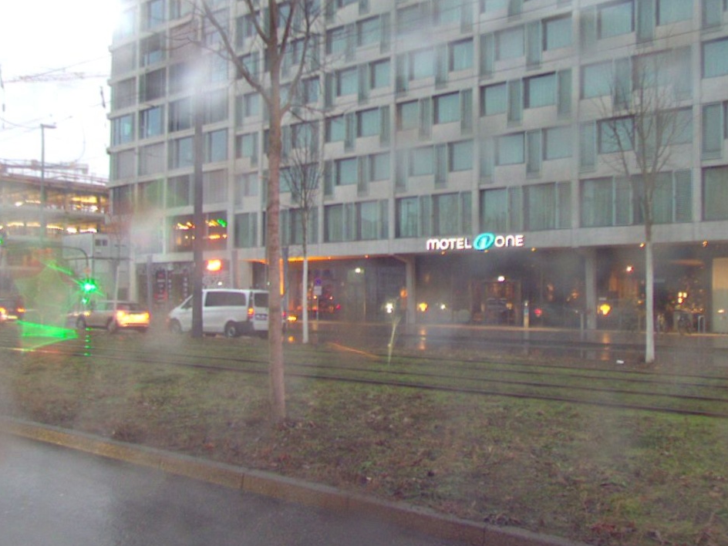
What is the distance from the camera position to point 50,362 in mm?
15326

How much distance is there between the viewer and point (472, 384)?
1129 cm

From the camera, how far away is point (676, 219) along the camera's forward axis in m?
36.4

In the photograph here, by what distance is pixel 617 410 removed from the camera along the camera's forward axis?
8.74 metres

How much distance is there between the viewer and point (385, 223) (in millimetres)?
46454

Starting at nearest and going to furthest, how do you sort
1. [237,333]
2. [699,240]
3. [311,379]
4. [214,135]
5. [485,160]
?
[311,379] < [237,333] < [699,240] < [485,160] < [214,135]

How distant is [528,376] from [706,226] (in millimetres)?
26155

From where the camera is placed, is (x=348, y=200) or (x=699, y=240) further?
(x=348, y=200)

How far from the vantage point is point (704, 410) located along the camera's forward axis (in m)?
8.77

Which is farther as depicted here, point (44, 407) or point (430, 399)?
point (430, 399)

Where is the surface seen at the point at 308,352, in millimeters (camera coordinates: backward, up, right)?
(-18490, -1852, -1352)

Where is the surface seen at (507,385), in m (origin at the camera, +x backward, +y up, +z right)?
(-11.24, -1.58, 2.06)

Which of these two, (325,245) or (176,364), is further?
(325,245)

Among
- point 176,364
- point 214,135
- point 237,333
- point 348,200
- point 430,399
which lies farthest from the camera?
point 214,135

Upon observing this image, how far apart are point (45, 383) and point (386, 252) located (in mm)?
35699

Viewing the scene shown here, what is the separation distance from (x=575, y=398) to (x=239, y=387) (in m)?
4.58

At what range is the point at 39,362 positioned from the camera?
49.8ft

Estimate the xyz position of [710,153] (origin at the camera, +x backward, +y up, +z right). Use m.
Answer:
(-35.29, 5.22, 15.54)

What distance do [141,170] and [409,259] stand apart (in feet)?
98.9

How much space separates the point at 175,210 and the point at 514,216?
32.4 meters

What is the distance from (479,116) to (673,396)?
113 feet

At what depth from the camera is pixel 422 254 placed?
44793 millimetres

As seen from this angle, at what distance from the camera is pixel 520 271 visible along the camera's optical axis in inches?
1711
